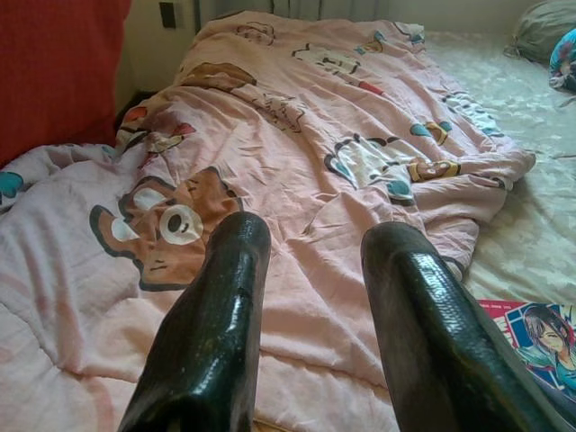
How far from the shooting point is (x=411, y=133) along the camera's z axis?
2.190ft

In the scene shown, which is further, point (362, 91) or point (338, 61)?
point (338, 61)

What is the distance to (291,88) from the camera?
78.6 cm

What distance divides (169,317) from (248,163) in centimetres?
49.0

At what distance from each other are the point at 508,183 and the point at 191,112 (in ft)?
1.761

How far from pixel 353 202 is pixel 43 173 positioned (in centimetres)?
39.0

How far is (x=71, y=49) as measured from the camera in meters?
0.459

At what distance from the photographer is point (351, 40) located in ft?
3.564

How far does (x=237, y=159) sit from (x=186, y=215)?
135 mm

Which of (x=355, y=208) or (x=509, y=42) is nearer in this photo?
(x=355, y=208)

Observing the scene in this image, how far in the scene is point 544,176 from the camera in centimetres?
64.4

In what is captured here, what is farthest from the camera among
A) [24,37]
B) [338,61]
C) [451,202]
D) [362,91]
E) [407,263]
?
[338,61]

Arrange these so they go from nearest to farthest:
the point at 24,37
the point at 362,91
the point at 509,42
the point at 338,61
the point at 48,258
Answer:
the point at 48,258
the point at 24,37
the point at 362,91
the point at 338,61
the point at 509,42

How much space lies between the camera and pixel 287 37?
1055mm

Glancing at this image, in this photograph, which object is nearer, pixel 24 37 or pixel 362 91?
pixel 24 37

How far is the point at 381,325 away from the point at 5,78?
0.463 m

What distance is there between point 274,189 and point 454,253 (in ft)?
0.807

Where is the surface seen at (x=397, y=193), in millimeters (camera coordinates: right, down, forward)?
(136, -28, 453)

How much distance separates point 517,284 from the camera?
43.9 centimetres

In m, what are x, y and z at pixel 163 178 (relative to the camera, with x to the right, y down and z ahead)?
(-0.176, -0.052, 0.506)

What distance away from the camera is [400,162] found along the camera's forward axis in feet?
1.953

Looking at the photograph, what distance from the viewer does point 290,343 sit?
28.9cm

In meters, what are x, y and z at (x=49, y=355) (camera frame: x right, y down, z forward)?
(-0.181, 0.105, 0.271)
